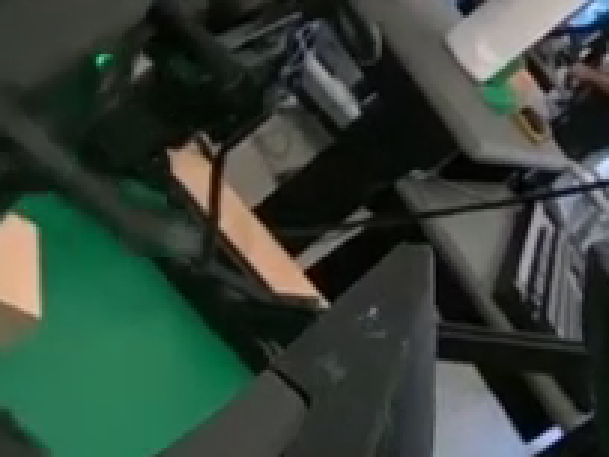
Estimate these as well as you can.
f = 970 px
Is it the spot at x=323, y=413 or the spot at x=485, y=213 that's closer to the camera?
spot at x=323, y=413
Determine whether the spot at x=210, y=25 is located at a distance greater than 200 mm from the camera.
Yes.
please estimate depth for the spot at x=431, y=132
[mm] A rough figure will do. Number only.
1018
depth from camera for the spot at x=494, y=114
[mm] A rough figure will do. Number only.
1192
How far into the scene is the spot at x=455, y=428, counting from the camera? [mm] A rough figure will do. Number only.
881
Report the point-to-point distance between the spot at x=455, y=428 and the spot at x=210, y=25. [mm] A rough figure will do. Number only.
655
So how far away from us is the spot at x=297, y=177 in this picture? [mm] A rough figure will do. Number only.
1082
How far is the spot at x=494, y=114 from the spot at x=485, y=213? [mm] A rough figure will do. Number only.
124
